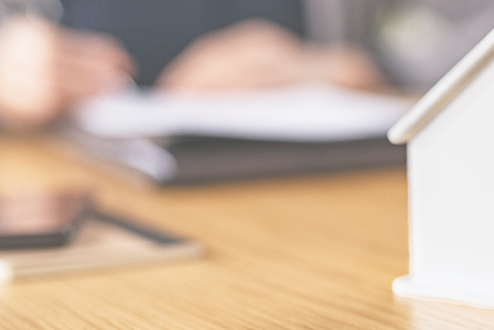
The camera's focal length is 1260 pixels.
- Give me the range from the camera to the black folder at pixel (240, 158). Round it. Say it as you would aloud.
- ninety-one centimetres
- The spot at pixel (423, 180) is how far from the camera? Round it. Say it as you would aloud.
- fifty centimetres
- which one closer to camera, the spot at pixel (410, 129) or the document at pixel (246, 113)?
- the spot at pixel (410, 129)
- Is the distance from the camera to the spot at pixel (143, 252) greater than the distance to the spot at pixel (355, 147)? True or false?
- false
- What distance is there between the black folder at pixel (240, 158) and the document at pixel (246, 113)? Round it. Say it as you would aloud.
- ten centimetres
